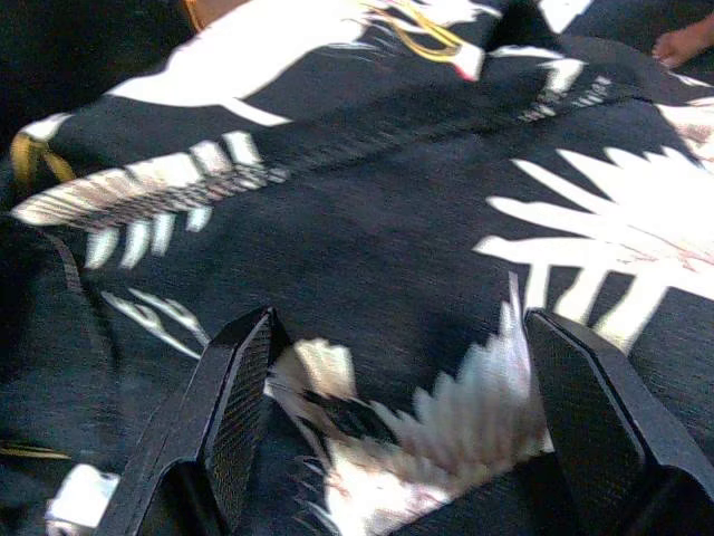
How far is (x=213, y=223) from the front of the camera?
11.1 cm

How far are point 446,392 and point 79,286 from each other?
0.343ft

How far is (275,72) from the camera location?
0.12 metres

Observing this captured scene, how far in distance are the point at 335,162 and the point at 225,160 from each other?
0.03 metres

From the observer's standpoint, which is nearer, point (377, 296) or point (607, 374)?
point (607, 374)

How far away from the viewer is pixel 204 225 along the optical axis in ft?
0.37

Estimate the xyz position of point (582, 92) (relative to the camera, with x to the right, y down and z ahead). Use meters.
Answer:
(0.059, -0.045, 0.118)

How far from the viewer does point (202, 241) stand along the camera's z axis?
112mm

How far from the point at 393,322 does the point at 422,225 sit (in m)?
0.02

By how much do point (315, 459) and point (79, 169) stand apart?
0.10m

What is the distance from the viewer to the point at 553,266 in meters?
0.11

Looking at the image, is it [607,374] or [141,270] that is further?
[141,270]

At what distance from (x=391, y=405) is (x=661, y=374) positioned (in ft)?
0.19

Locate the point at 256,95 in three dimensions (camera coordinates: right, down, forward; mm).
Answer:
(-28, -45, 121)

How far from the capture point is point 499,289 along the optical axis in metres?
0.11

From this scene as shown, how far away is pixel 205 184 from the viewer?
0.369ft

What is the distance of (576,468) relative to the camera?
0.275 feet

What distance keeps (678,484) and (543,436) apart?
3.8 centimetres

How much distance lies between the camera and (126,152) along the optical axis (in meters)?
0.11

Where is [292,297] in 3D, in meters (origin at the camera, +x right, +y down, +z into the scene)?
(-0.016, 0.008, 0.108)

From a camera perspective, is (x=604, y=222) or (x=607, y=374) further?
(x=604, y=222)
